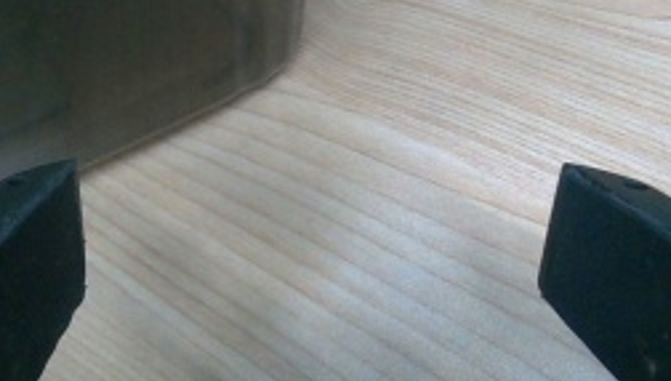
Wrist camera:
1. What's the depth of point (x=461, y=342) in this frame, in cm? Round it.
13 cm.
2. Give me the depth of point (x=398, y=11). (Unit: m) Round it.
0.19 m.
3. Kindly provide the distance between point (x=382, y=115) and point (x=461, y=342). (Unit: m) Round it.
0.07 m.
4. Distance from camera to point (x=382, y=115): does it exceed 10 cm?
Yes.
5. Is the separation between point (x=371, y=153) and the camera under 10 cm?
No.
